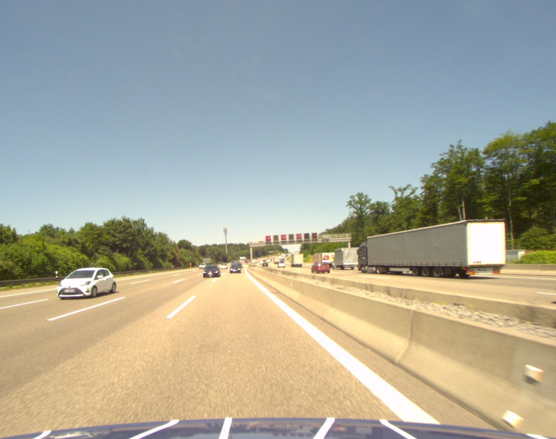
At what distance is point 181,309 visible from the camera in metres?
10.4

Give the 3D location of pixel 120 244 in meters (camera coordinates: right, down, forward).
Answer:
(-33.46, 5.06, 58.97)

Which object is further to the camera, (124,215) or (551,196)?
(551,196)

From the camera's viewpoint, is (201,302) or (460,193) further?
(460,193)

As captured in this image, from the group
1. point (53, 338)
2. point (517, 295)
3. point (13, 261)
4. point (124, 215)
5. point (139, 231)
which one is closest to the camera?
point (53, 338)

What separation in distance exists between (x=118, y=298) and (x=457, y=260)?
2281 centimetres

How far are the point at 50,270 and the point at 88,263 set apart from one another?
9.65 meters

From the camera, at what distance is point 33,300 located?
13.3 m

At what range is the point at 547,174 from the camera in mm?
77782

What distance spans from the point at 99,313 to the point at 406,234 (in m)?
26.6

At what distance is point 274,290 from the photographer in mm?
16758

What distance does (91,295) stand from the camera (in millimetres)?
12924

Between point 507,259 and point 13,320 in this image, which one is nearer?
point 13,320

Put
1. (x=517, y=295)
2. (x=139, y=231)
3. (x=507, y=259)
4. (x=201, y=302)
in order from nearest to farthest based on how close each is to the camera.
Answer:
(x=201, y=302)
(x=517, y=295)
(x=507, y=259)
(x=139, y=231)

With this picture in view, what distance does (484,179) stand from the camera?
8143cm

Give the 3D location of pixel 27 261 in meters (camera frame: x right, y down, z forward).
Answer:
(-27.58, 4.32, 28.78)

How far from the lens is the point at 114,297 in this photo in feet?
46.7

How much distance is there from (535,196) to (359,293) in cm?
8368

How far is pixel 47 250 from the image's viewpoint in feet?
107

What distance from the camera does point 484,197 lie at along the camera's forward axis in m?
81.8

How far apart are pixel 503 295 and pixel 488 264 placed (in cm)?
791

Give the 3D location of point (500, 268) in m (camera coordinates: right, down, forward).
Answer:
(13.13, 3.21, 20.59)

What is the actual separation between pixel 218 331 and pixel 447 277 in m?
22.4
